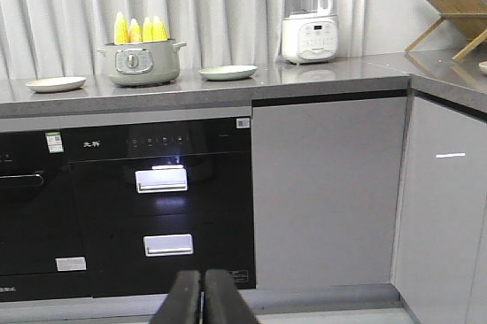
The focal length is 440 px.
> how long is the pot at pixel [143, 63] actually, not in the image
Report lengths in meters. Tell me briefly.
I'd put the pot at pixel [143, 63] at 0.23 m.
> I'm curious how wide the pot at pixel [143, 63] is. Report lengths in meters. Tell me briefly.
Close to 0.12 m.
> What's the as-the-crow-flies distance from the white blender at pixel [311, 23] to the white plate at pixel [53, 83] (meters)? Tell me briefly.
Estimated: 0.94 m.
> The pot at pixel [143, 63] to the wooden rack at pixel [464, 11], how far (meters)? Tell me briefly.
About 1.11 m.
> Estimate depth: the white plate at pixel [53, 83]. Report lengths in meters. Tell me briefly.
I'd say 1.51 m.
